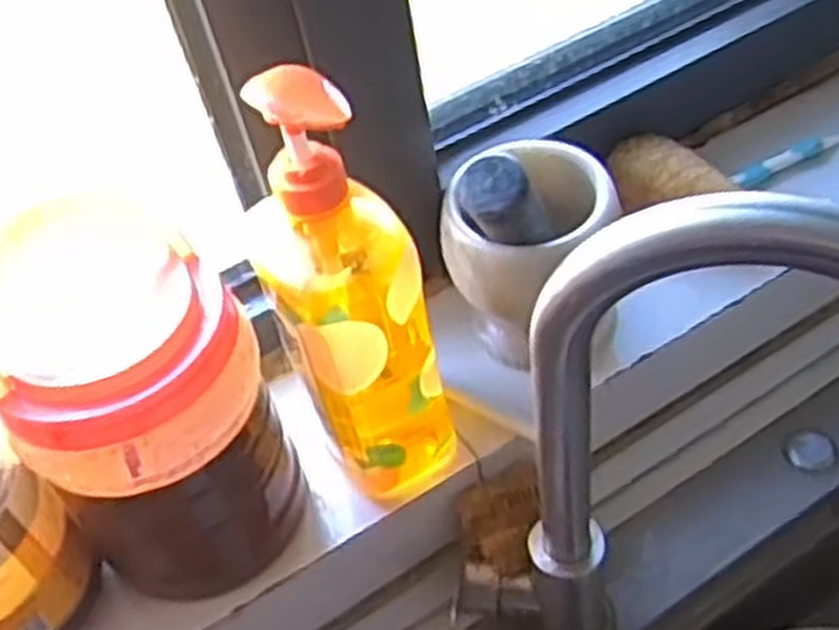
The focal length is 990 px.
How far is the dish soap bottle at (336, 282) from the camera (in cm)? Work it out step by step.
Edges: (260, 72), (427, 488)
Physical span ≈ 23.7 cm
Span in the image = √((427 − 260)² + (488 − 72)²) = 448 px
Distance from the camera = focal length × physical span / span in the image = 990 × 23.7 / 448 = 52.4 cm
